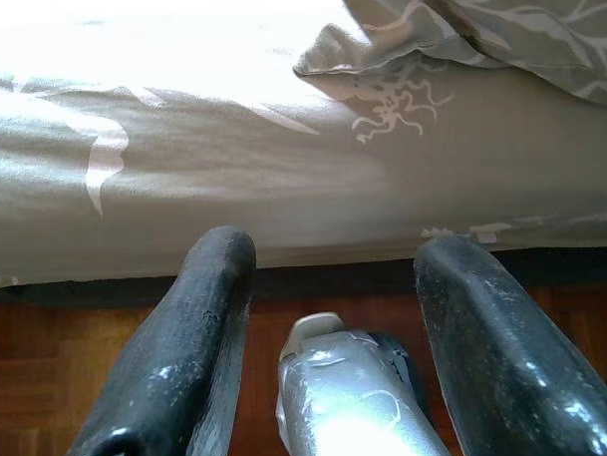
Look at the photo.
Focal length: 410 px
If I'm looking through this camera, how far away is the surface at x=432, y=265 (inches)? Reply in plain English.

Seen from the camera, the surface at x=432, y=265 lies at a depth of 3.5 in.

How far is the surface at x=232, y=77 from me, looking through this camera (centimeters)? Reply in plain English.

The distance from the camera to the surface at x=232, y=77 is 22.7 cm.

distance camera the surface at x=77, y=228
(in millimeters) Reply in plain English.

From the viewpoint of this photo, the surface at x=77, y=228 is 247 mm away.

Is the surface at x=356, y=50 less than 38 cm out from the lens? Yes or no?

Yes

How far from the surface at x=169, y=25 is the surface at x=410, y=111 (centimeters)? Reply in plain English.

Measured point to point, the surface at x=410, y=111 and the surface at x=169, y=25 are 14.8 cm apart.

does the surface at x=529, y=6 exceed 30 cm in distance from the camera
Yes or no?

No

